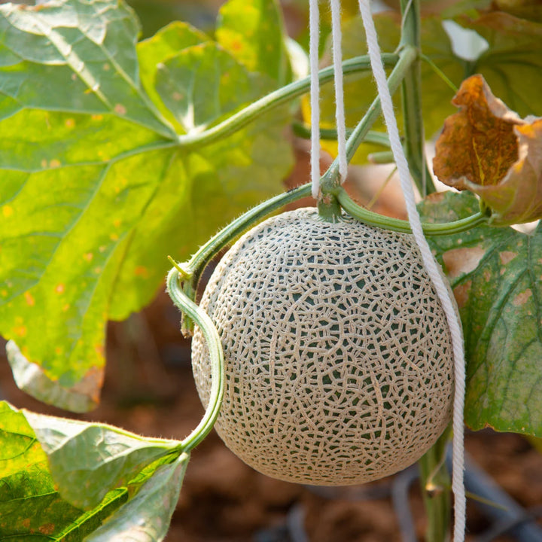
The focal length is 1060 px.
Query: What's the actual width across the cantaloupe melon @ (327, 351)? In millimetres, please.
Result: 140 mm
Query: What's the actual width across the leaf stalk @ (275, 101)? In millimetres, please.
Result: 9 mm
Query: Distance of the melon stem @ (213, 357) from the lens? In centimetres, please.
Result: 52 cm
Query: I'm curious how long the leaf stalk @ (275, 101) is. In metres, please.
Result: 0.14 m
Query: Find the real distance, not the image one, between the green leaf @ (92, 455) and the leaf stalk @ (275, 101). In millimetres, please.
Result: 245 mm
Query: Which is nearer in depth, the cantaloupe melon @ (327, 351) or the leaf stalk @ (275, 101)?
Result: the cantaloupe melon
